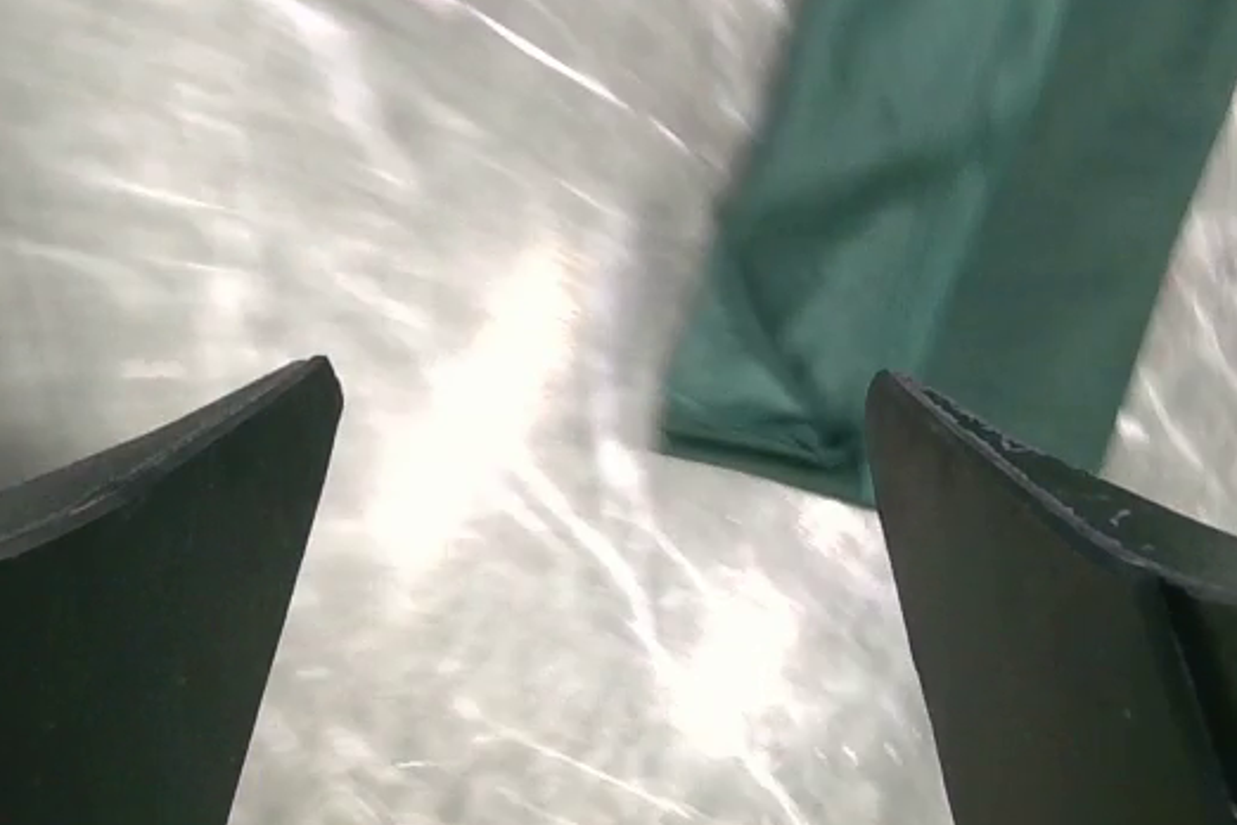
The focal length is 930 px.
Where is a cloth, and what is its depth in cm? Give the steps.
Position in the image: (956, 207)
Endpoints: (776, 103), (1172, 242)
Apparent size = sqrt((1172 - 776)**2 + (242 - 103)**2) = 420 px
Physical size ~ 14.9 cm
Depth = focal length * physical size / apparent size = 930 * 14.9 / 420 = 33.0 cm
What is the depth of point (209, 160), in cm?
35.0
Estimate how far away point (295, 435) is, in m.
0.133
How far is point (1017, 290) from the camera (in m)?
0.330
